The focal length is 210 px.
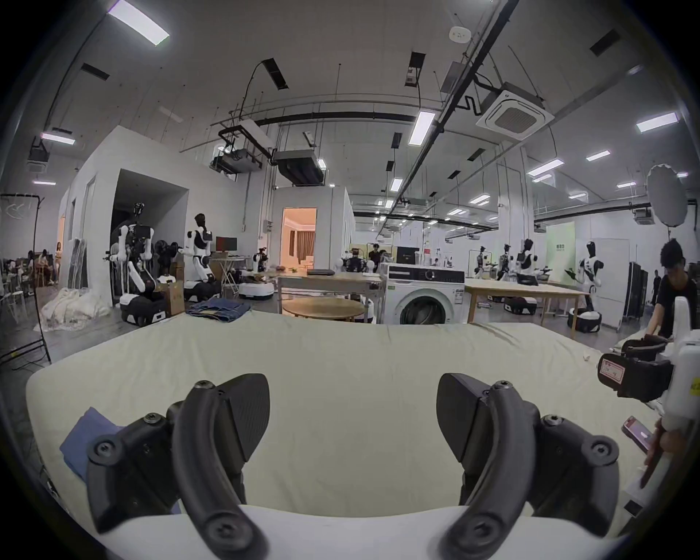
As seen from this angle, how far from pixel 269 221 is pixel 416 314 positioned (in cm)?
592.5

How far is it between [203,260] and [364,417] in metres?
3.783

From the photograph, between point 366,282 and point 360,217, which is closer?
point 366,282

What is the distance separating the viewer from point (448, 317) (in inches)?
55.44

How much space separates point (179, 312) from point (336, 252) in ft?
15.393

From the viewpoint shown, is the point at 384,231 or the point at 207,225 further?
the point at 384,231

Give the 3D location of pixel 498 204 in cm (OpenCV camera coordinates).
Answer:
(498.3, -255.4, 551.6)

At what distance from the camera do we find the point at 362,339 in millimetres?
788

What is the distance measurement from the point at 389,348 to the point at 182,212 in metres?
5.176

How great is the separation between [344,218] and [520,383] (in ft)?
21.585

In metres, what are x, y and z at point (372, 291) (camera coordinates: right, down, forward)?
(0.172, 0.085, 1.633)

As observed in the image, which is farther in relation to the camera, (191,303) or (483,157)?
(483,157)

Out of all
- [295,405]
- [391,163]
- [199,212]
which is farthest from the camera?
[391,163]

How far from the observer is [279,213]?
6.219m

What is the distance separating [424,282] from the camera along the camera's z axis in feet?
4.487

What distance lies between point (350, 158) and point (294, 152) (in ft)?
12.678

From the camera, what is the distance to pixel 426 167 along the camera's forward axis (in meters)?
7.830

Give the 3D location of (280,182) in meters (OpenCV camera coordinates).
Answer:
(-2.380, -3.356, 6.333)

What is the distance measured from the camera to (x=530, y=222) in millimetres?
4821

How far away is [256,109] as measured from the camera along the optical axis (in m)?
3.833

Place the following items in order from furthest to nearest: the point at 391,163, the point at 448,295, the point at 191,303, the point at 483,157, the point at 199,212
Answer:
the point at 391,163 > the point at 483,157 > the point at 199,212 > the point at 191,303 > the point at 448,295

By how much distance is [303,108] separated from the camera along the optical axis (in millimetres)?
4264

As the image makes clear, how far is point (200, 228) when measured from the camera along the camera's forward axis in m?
2.923
